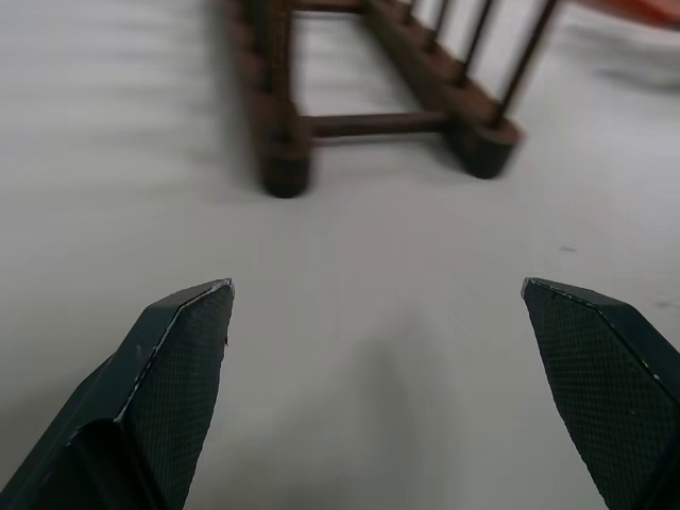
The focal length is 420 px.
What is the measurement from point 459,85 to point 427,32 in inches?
2.84

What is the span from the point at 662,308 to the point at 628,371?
116 millimetres

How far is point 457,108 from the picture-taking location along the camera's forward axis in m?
0.20

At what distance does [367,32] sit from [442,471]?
0.937 ft

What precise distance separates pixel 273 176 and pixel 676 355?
0.443ft

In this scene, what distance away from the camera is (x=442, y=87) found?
21.7 cm

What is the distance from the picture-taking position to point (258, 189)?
0.17 m

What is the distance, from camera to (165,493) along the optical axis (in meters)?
0.06

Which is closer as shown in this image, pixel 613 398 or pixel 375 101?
pixel 613 398

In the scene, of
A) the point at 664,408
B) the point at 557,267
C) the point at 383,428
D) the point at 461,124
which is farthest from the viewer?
the point at 461,124

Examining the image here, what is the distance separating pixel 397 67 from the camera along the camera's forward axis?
26.0 centimetres

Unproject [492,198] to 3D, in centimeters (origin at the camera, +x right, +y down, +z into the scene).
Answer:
(6.9, -2.6, 18.8)

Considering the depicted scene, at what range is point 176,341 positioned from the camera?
71mm

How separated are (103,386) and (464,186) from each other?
16.8cm

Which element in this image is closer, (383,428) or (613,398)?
(613,398)

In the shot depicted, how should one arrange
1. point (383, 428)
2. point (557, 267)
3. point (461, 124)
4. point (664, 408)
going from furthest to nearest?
point (461, 124), point (557, 267), point (383, 428), point (664, 408)

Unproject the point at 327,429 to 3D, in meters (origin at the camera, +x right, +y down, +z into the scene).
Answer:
(-0.003, 0.045, 0.108)

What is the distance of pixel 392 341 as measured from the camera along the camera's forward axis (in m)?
0.13

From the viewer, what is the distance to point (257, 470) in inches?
3.68

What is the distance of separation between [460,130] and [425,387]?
0.440 feet

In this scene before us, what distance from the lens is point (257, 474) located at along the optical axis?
0.09 meters

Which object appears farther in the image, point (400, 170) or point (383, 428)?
point (400, 170)

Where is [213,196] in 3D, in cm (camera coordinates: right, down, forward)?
(-4.9, -2.3, 16.1)
